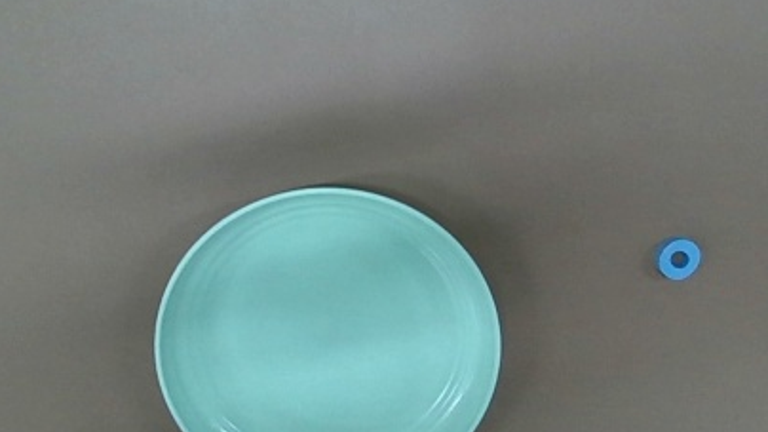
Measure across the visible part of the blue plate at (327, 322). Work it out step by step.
Physical size ≈ 19.6 cm
Edge pixels: (156, 346), (499, 346)
Size in the image = 499 - 156 = 343 px
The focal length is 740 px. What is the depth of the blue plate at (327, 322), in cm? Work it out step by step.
Depth = focal length × physical size / size in the image = 740 × 19.6 / 343 = 42.3 cm
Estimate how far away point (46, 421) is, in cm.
45.7
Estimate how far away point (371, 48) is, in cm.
40.5
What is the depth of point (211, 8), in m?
0.397
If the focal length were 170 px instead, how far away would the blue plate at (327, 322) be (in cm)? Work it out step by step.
Depth = focal length × physical size / size in the image = 170 × 19.6 / 343 = 9.7 cm
